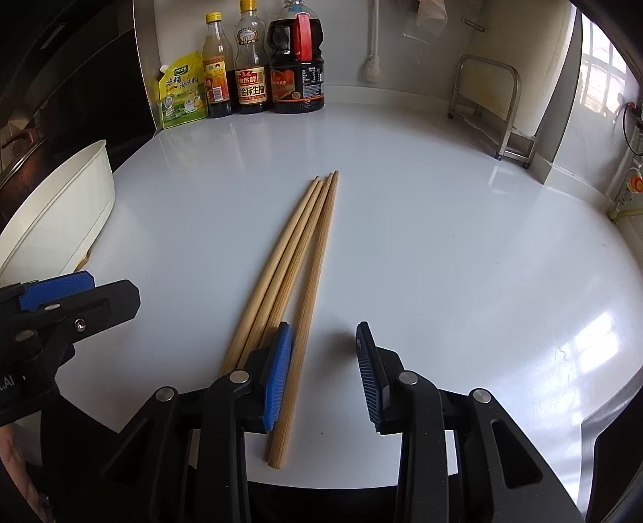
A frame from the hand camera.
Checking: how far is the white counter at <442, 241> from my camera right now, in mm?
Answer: About 174 mm from the camera.
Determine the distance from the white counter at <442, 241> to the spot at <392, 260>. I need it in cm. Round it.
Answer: Roughly 5 cm in a straight line.
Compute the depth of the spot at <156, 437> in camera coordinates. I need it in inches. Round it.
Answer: The camera is 2 in from the spot at <156, 437>.
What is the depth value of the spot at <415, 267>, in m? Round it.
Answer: It's about 0.16 m away.
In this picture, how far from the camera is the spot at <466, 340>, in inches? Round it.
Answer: About 5 in from the camera.
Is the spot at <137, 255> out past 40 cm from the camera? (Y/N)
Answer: N
